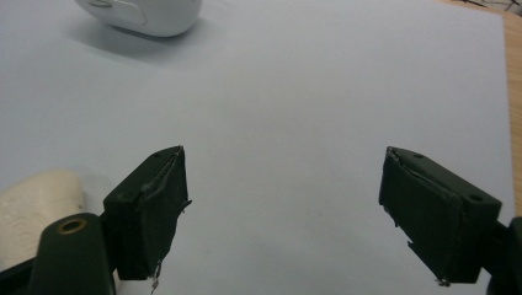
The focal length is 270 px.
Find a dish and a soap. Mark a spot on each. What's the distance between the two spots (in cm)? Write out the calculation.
Dish: pixel (145, 14), depth ≈ 23.2 cm
Soap: pixel (33, 205), depth ≈ 14.3 cm
Difference in the image plane ≈ 15.0 cm
Depth difference = 23.2 − 14.3 = 8.9 cm
Total distance = √(difference in the image plane² + depth difference²) = √(15.0² + 8.9²) = 17.4 cm
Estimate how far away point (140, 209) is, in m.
0.064
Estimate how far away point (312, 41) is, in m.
0.280
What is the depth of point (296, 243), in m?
0.164
